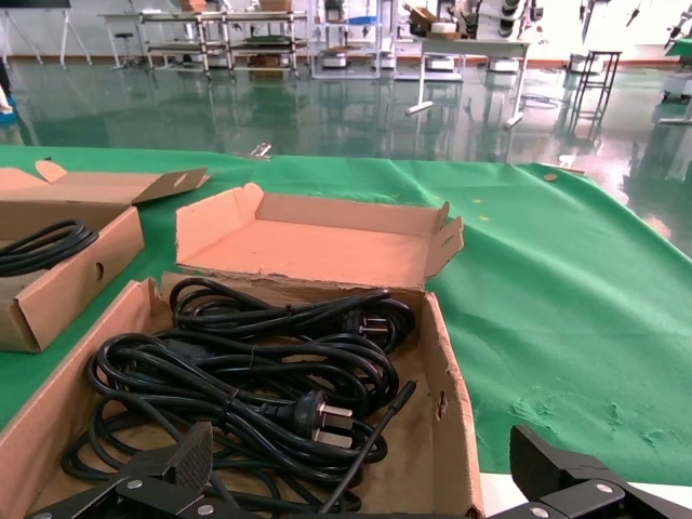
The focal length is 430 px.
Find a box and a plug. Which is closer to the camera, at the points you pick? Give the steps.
Box: pixel (68, 296), depth ≈ 36.9 cm
Plug: pixel (306, 416), depth ≈ 24.7 cm
Comparison: 24.7 < 36.9
Closer to the camera: plug
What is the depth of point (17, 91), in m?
4.42
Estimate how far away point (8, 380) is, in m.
0.32
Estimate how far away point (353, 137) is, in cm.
308.8
